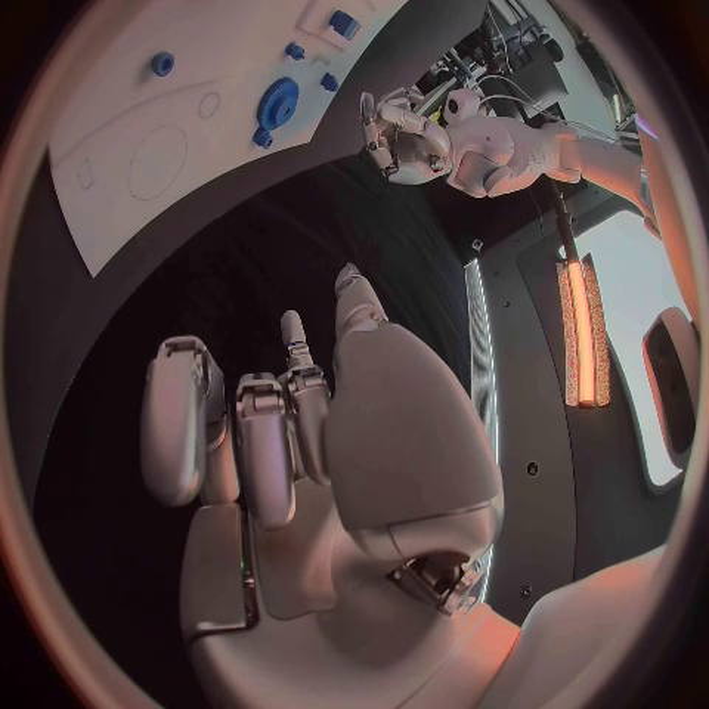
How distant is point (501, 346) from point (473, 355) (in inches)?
10.71

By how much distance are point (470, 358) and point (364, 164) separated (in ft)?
5.26

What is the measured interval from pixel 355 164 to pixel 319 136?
3.767 ft

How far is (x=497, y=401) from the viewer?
122.6 cm

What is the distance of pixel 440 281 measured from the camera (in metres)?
1.59

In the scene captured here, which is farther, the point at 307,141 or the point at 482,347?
the point at 482,347

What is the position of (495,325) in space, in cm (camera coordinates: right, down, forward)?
(139.1, -21.7, 158.8)

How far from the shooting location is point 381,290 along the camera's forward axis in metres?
0.93

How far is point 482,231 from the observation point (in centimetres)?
219.6

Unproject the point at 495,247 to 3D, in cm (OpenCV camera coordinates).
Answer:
(201.6, -117.9, 216.2)

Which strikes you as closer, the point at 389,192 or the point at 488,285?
the point at 389,192

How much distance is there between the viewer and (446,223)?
2.36 m

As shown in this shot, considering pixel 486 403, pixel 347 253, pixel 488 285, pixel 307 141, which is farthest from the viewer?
pixel 488 285

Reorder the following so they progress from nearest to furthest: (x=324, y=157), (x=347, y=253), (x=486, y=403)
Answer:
(x=324, y=157) < (x=347, y=253) < (x=486, y=403)

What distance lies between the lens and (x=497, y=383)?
130.0 centimetres

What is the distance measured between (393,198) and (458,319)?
40.34 inches

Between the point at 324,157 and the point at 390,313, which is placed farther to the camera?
the point at 390,313

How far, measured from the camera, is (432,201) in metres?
2.27

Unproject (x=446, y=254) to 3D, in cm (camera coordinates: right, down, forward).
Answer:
(114.2, -93.1, 206.0)

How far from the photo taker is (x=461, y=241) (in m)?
2.40

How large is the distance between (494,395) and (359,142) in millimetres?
1532

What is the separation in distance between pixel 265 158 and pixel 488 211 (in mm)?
2945

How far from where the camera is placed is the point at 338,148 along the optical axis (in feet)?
1.52
